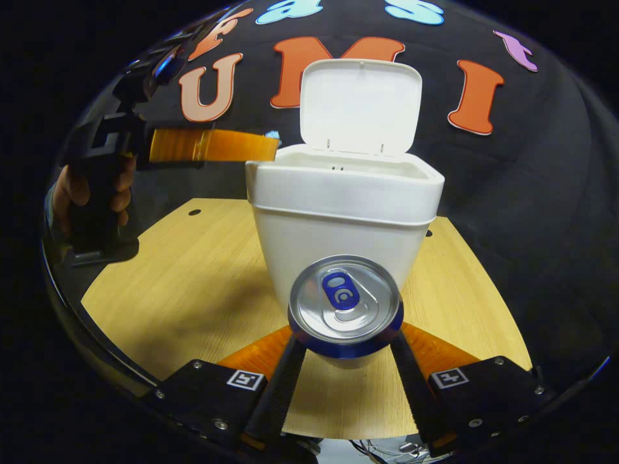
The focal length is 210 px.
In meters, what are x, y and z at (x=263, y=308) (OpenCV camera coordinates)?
(-0.090, 0.158, 0.353)

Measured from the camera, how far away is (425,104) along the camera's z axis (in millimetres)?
393

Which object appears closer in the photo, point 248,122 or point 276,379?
point 276,379

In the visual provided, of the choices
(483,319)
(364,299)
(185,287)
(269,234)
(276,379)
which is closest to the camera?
(276,379)

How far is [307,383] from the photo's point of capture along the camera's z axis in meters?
0.222

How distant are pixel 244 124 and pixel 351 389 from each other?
795 millimetres

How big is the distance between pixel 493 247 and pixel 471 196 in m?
0.258

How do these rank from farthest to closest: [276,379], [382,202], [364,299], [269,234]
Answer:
[269,234] → [382,202] → [364,299] → [276,379]

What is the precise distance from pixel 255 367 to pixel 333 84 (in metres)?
0.426

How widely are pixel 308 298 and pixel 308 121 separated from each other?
359 millimetres

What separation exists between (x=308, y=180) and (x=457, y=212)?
696 millimetres

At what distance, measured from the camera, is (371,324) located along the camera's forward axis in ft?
0.299

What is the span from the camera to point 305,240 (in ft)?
0.724

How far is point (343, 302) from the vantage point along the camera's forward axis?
0.324ft

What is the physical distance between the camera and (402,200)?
0.167 meters

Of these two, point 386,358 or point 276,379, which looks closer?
point 276,379

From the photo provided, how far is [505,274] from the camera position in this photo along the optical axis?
1.703ft

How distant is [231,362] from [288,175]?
0.169 metres

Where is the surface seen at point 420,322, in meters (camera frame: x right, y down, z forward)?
(0.196, 0.190, 0.303)

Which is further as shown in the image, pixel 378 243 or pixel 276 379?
pixel 378 243

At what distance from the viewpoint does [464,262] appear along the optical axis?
1.460 feet

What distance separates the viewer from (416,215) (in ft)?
0.566

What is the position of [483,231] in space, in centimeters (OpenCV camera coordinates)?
(65.5, -0.8, 57.7)
